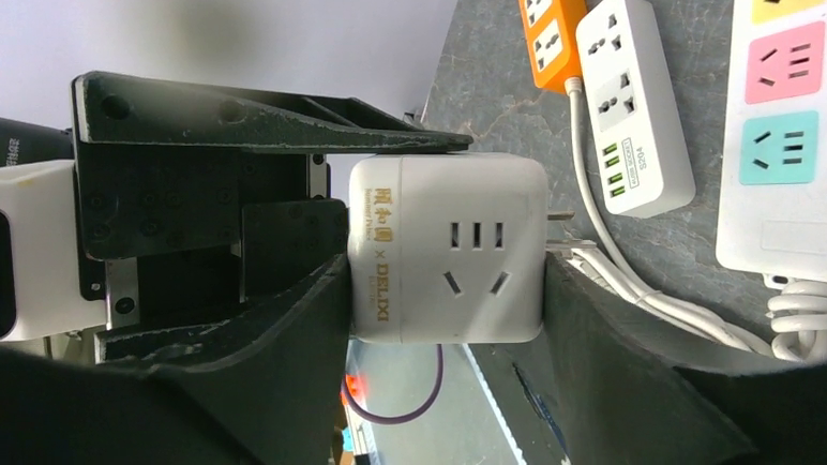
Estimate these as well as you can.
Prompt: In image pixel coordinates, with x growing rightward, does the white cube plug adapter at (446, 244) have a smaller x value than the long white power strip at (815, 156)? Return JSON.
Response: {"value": "yes"}

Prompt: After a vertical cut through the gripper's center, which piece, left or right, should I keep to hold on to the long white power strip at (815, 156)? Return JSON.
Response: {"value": "right"}

